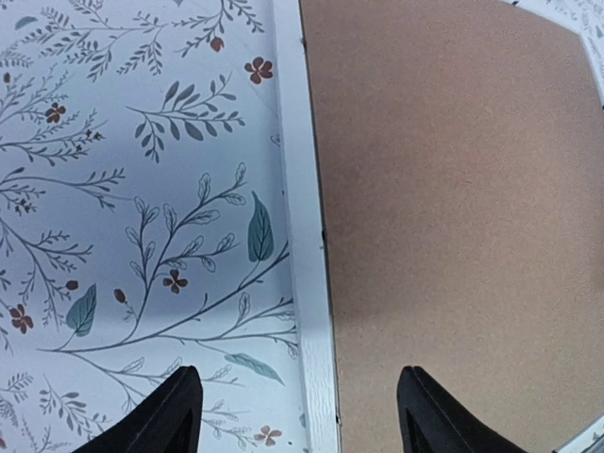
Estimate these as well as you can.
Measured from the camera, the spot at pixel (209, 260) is 15.8 cm away.
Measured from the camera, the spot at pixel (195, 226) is 15.8 cm away.
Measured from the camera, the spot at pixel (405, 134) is 17.7 cm away.
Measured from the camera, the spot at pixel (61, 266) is 14.5 cm away.
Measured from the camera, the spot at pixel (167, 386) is 7.7 cm away.
